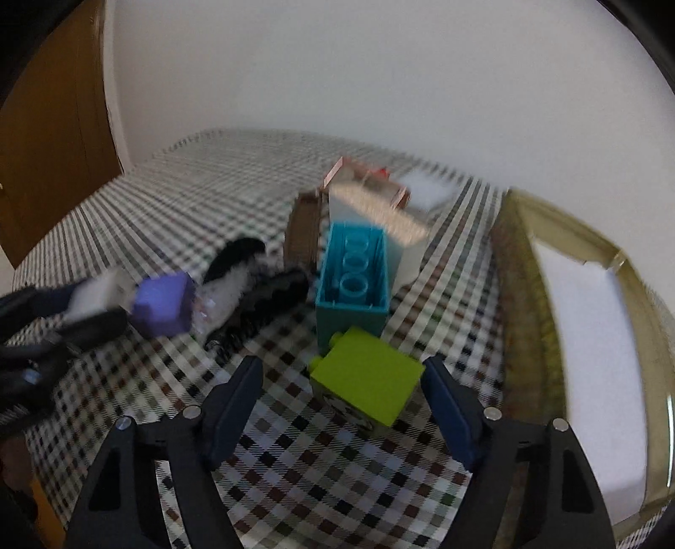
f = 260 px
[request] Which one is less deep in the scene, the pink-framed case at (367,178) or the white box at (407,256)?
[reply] white box
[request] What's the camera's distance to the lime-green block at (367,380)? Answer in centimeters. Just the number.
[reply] 9.7
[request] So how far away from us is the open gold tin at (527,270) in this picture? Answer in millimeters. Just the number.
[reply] 129
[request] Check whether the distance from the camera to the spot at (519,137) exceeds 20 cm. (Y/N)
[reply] Y
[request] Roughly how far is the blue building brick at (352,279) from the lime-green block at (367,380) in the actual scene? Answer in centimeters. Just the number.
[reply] 4.8
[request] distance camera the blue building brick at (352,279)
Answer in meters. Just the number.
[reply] 0.122
